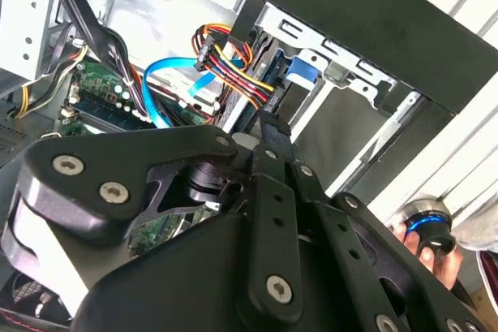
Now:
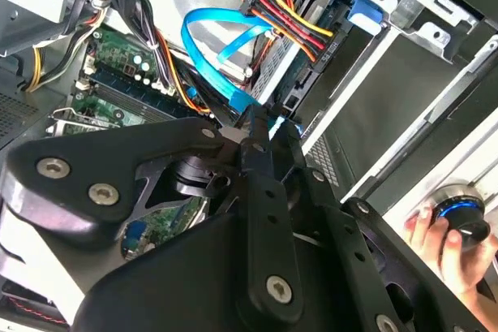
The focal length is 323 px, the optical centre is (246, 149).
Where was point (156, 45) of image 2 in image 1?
[131, 81]
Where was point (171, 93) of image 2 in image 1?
[149, 120]
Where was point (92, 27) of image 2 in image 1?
[75, 61]
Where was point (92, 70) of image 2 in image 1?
[76, 99]
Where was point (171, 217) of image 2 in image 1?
[156, 231]
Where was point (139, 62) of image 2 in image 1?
[119, 91]
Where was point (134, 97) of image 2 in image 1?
[115, 124]
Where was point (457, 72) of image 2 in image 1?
[385, 120]
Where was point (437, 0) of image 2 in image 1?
[358, 64]
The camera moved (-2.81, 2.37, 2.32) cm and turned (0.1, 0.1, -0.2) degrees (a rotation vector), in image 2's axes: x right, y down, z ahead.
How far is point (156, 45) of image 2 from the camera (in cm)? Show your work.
In image 1: (131, 81)
Lens distortion: small
Corrected for the turn = (131, 81) rotated by (-0.1, -0.1, 0.2) degrees = (131, 81)
Disparity in y = 81 - 45 = 36 px
Pixels from centre = 81 - 149 = -68 px
Depth = (focal length * move down - pixels from centre * move ahead) / disparity = (323 * 2.37 - (-68) * 2.32) / 36 = (765.51 - (-157.76)) / 36 = 923.27 / 36 = 25.6 cm
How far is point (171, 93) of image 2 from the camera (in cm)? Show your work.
In image 1: (149, 120)
Lens distortion: small
Corrected for the turn = (149, 120) rotated by (-0.1, -0.1, 0.2) degrees = (149, 120)
Disparity in y = 120 - 93 = 27 px
Pixels from centre = 120 - 149 = -29 px
Depth = (focal length * move down - pixels from centre * move ahead) / disparity = (323 * 2.37 - (-29) * 2.32) / 27 = (765.51 - (-67.28)) / 27 = 832.79 / 27 = 30.8 cm
